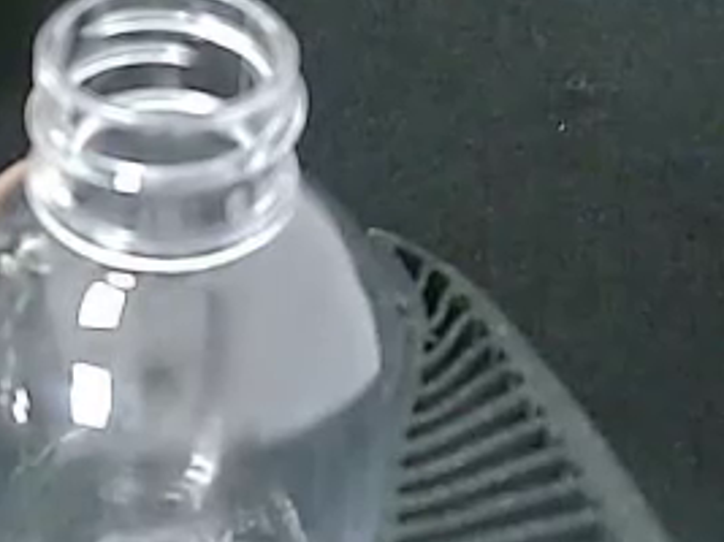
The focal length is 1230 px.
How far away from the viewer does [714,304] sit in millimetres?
271

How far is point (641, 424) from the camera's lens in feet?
0.856

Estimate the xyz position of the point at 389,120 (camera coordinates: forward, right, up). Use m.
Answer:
(0.266, 0.006, 0.032)

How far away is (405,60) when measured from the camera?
0.271 m

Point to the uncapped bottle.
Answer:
(161, 169)

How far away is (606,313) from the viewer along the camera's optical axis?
0.870 feet

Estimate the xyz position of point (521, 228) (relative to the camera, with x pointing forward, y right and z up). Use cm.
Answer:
(26.6, 3.3, 0.9)

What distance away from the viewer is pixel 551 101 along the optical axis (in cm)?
27.5

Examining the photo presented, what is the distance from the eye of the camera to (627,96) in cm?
27.9

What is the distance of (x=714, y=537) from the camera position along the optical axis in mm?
258

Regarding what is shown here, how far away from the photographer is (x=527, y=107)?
0.274 meters
